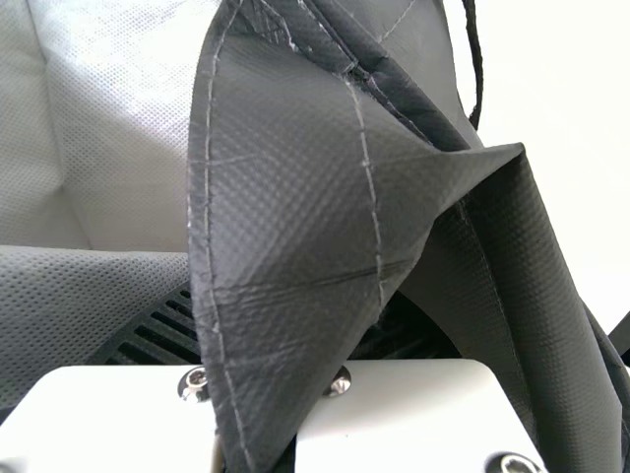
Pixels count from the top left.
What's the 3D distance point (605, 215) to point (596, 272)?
Roughly 0.053 meters.
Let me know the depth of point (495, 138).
Roughly 0.292 meters.
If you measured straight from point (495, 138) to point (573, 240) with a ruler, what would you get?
Roughly 0.099 meters.
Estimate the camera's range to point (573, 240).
Roughly 0.293 meters.
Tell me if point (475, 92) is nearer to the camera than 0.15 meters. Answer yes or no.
No.
